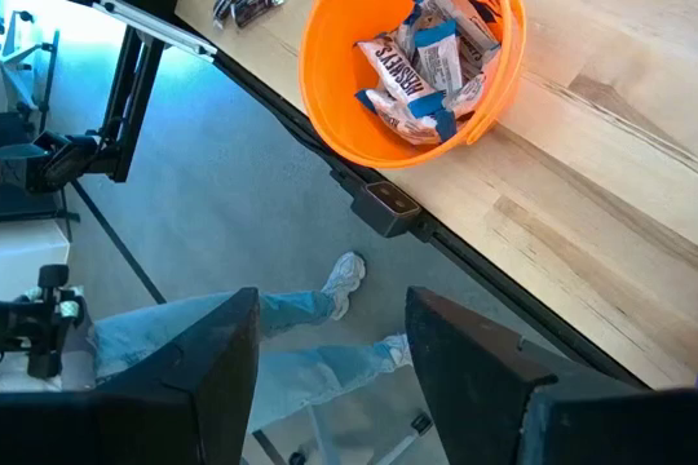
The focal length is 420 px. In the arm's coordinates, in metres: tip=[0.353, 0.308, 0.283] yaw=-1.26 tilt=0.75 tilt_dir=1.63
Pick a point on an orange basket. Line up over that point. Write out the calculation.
Orange basket: pixel (338, 72)
Spot straight below the gripper: (566, 206)
Error right in the picture ≈ -0.154 m
Error up in the picture ≈ 0.102 m
Picture right, in the arm's axes = (cos(yaw), sin(yaw)) = (cos(-1.26), sin(-1.26)) = (0.306, -0.952)
Picture up, in the arm's axes = (-sin(yaw), cos(yaw)) = (0.952, 0.306)
Move = error right · picture right + error up · picture up = -0.154 · (0.306, -0.952) + 0.102 · (0.952, 0.306) = (0.050, 0.178) m
Target = tip + move = (0.353, 0.308) + (0.050, 0.178) = (0.403, 0.486) m
Length of the move = √(0.050² + 0.178²) = 0.185 m
Lined up to begin with (within 0.02 m)? 0.185 ≥ 0.02, so no
